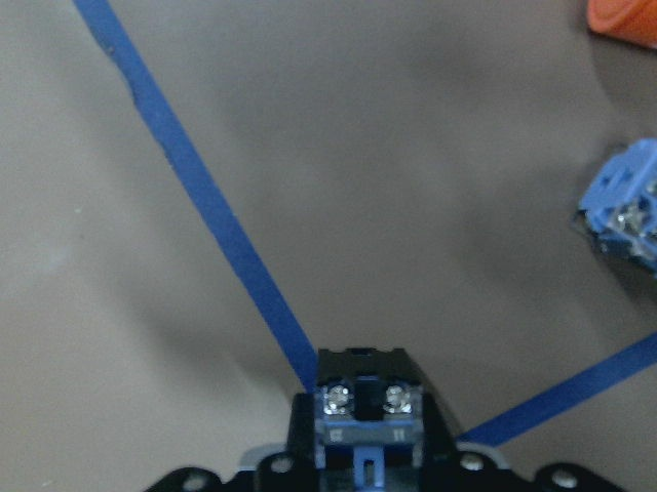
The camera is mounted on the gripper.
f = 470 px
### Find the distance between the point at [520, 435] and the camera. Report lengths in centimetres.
16.7

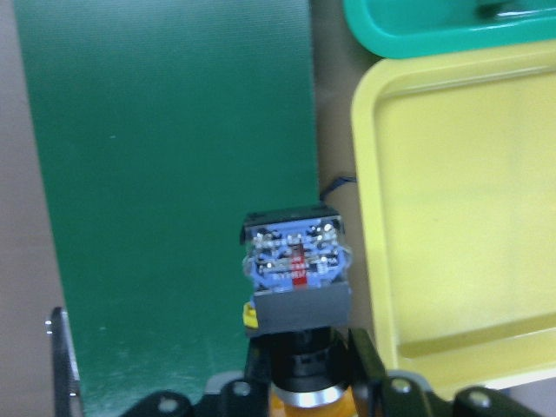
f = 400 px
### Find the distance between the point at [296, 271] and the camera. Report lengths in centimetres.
13.8

